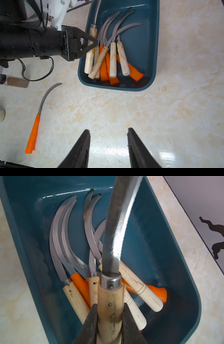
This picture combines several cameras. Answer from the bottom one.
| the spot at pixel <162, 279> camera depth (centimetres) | 25 |
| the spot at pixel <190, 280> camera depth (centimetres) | 20 |
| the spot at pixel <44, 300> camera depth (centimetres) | 11 |
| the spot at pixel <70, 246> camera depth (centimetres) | 18 |
